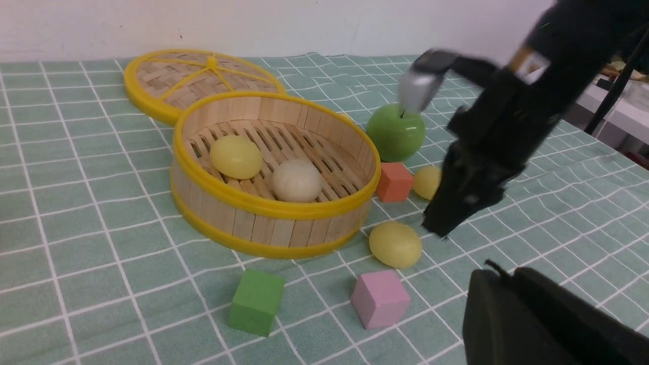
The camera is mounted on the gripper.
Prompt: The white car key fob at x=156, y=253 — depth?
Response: I can't spot any white car key fob.

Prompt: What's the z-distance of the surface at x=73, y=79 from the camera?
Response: 609 millimetres

